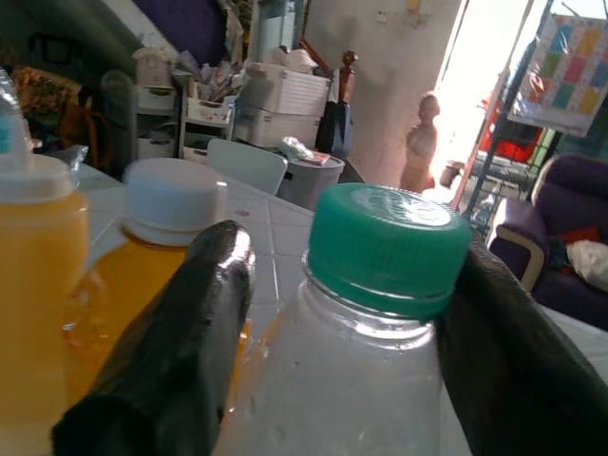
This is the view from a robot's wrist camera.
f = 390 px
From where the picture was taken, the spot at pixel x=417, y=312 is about 0.074 m away.
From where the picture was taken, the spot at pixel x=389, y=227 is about 0.068 m away.
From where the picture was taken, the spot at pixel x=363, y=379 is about 0.083 m away.
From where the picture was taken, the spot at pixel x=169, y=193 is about 0.112 m away.
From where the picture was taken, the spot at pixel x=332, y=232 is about 0.075 m away.
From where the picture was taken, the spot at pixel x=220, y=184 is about 0.123 m away.
